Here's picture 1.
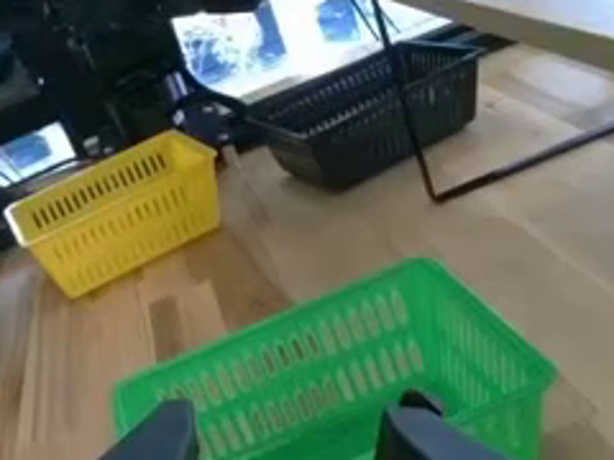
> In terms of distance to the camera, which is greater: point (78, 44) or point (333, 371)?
Comparing how far point (78, 44) and point (333, 371) are from the camera, the farther is point (78, 44).
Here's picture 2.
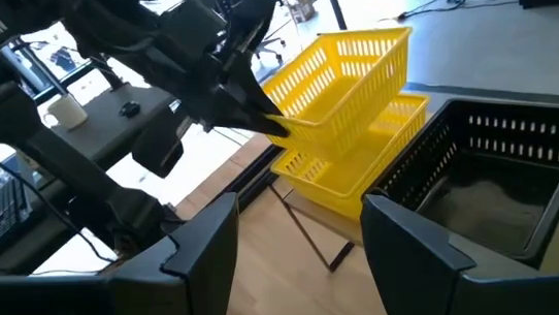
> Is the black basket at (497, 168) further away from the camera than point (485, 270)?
Yes.
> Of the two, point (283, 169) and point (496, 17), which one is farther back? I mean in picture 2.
Comparing point (283, 169) with point (496, 17), the object at greater depth is point (496, 17).
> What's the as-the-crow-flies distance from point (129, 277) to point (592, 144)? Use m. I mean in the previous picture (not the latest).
A string stretched from point (129, 277) to point (592, 144) would measure 0.326 m.
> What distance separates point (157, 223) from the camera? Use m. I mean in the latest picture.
The picture puts point (157, 223) at a depth of 0.567 m.
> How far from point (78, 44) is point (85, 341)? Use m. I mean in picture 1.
Measured point to point, point (85, 341) and point (78, 44) are 0.267 m apart.
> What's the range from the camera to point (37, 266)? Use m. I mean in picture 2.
Point (37, 266) has a depth from the camera of 0.823 m.
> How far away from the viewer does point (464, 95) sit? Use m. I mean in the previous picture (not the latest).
From where the picture was taken, point (464, 95) is about 0.653 m away.
